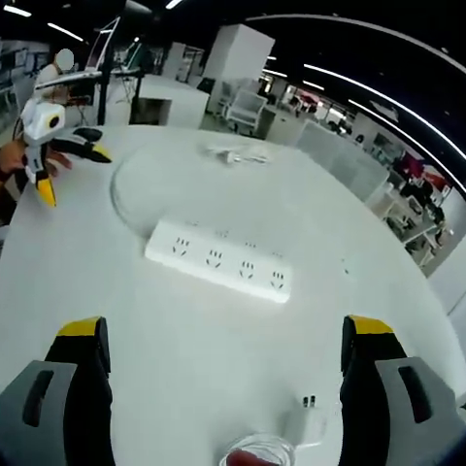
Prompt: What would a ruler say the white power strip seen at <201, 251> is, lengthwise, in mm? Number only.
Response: 197

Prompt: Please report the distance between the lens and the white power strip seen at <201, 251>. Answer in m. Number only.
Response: 0.26

